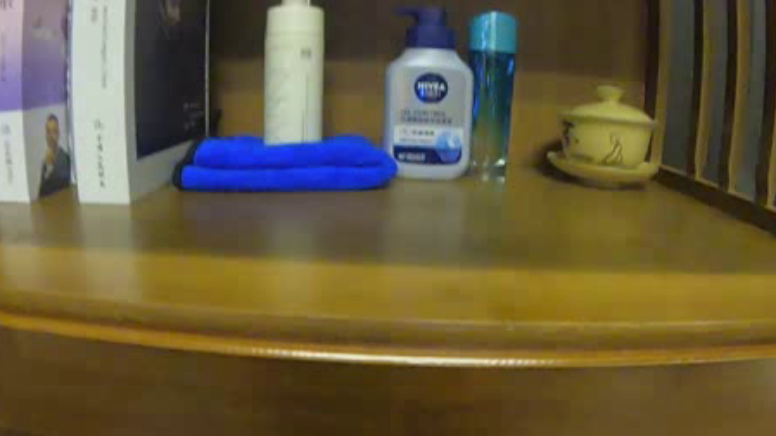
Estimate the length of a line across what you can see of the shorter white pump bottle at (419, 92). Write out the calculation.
Real span: about 5.9 cm
Edge pixels: (386, 91), (472, 95)
Apparent span = sqrt((472 - 386)^2 + (95 - 91)^2) = 86 px
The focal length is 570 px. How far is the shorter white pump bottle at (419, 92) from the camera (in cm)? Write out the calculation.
Distance from the camera = focal length * real span / apparent span = 570 * 5.9 / 86 = 39.1 cm
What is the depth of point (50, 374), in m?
0.160
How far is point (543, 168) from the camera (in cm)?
45.7
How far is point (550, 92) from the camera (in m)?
0.457
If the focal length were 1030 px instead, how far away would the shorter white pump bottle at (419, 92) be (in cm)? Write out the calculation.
Distance from the camera = focal length * real span / apparent span = 1030 * 5.9 / 86 = 70.7 cm
